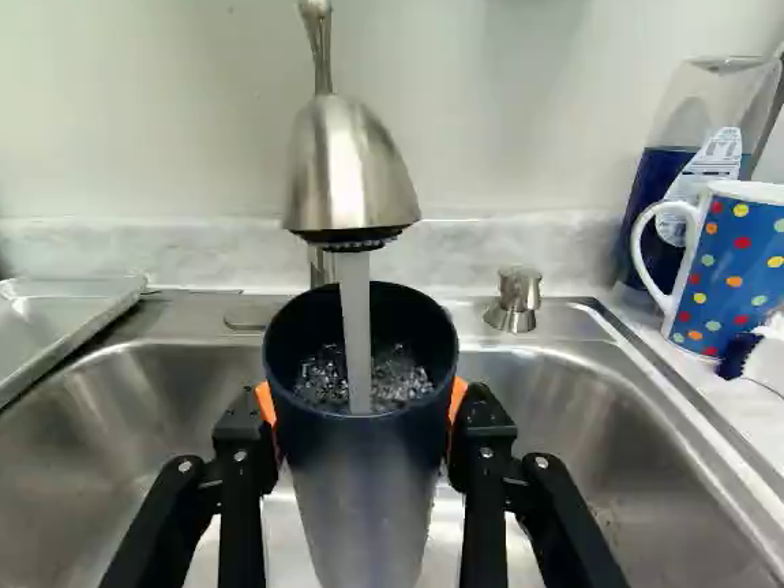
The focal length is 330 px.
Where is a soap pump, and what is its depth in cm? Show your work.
Pixel: (513, 302)
Edges: (506, 330), (521, 268)
Size in pixels = √((521 − 506)² + (330 − 268)²) = 64 px
Physical size ≈ 6.6 cm
Distance from the camera = focal length × physical size / size in pixels = 330 × 6.6 / 64 = 34.0 cm
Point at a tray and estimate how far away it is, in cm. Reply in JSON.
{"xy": [14, 336], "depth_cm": 37.7}
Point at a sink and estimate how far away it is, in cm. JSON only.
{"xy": [60, 452], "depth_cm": 30.4}
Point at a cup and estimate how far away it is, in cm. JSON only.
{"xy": [359, 519], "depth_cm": 12.1}
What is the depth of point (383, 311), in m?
0.160
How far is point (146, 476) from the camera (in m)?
0.388
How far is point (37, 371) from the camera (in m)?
0.283
